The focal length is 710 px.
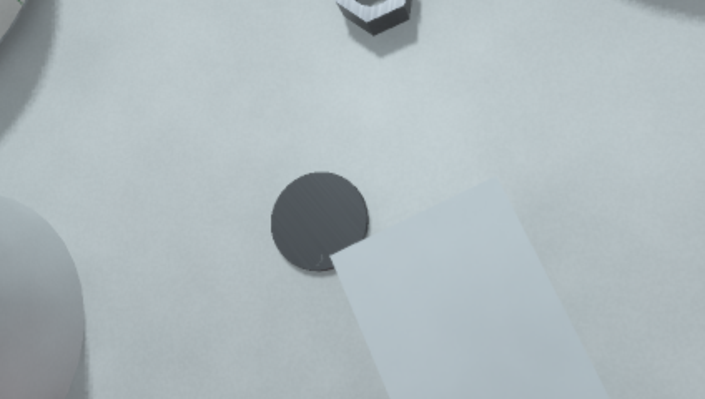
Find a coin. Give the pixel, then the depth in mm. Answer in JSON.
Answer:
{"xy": [318, 220], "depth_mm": 159}

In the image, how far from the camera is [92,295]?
170 millimetres

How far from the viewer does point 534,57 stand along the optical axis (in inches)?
6.15

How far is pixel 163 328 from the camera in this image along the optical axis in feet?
0.542

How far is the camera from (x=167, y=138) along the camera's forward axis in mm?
173

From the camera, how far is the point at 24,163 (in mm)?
180

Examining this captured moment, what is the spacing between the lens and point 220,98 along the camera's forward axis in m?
0.172

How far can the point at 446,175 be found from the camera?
6.15 inches
